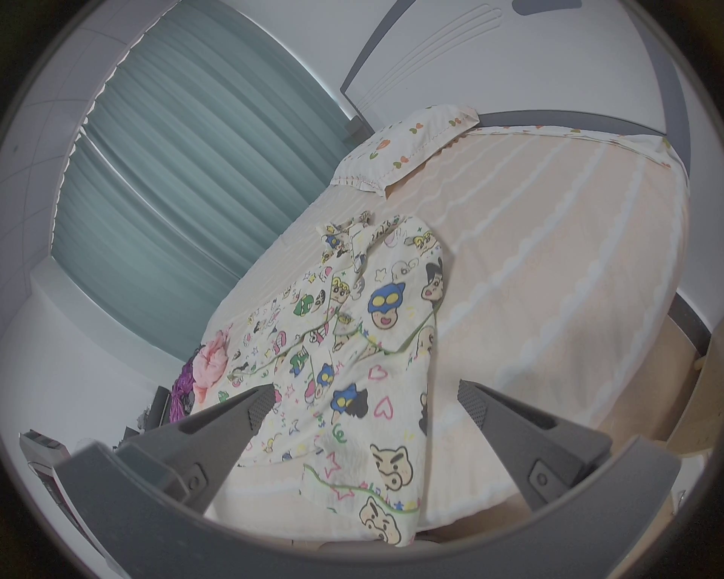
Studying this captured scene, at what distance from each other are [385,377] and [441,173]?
0.43 metres

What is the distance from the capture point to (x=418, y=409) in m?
0.15

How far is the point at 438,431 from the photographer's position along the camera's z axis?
5.40 inches

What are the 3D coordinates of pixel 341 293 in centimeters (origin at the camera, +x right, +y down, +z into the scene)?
(-3.3, 0.4, 32.5)

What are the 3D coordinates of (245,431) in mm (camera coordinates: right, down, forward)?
(-48, 58, 61)

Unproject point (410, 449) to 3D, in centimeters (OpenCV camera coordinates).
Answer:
(4.2, 13.7, 13.6)

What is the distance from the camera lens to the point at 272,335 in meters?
0.42

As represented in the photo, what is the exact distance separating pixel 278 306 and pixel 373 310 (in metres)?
0.37

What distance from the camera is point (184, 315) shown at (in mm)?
1654

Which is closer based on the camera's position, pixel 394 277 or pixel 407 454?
pixel 407 454

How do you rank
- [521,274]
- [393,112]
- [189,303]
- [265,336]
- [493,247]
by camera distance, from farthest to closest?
[189,303], [393,112], [265,336], [493,247], [521,274]

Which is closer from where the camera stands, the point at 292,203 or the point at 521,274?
the point at 521,274

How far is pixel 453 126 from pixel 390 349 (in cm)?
62.4

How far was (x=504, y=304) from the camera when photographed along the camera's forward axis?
164 mm

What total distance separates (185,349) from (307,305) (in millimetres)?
2679

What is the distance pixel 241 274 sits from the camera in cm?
165.6

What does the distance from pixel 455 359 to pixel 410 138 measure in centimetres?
55.8

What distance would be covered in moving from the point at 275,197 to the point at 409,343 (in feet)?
5.34

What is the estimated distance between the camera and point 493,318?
0.16m

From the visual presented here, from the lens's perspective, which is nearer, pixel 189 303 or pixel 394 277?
pixel 394 277

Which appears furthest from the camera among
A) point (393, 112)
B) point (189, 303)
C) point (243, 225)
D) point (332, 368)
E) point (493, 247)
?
point (189, 303)

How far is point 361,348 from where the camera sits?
226 millimetres

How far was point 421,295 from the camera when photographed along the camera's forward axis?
0.21m
